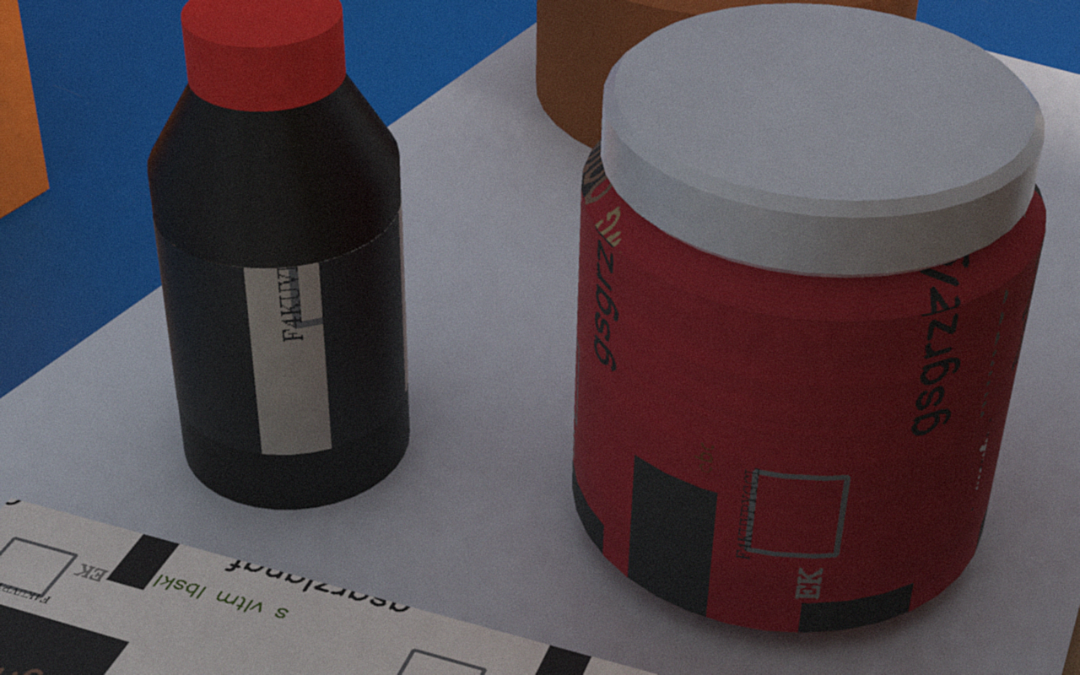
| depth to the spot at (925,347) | 0.302 m |
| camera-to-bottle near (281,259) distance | 0.337 m |
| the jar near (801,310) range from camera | 0.296 m |
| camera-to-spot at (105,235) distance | 1.615 m |
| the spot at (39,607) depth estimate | 0.317 m |
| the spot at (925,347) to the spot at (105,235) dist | 1.394 m |
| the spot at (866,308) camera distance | 0.296 m |
